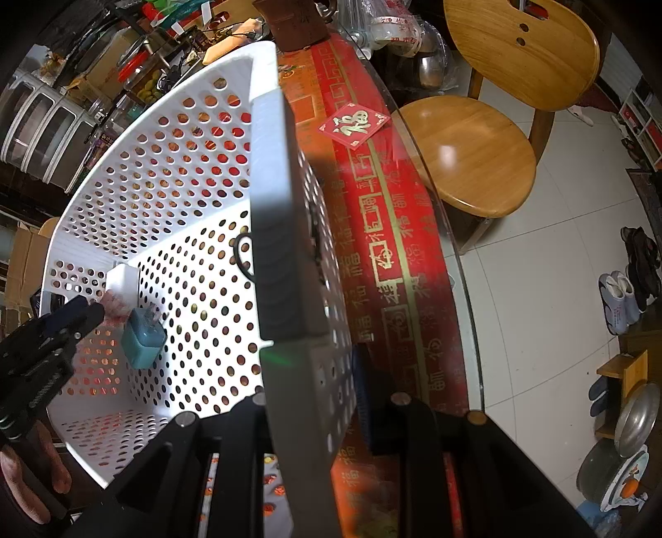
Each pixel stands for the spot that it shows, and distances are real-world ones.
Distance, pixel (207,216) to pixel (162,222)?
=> 5.0 centimetres
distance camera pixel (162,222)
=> 20.6 centimetres
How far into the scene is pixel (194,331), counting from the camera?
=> 19.7 centimetres
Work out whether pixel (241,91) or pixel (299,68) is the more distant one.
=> pixel (299,68)
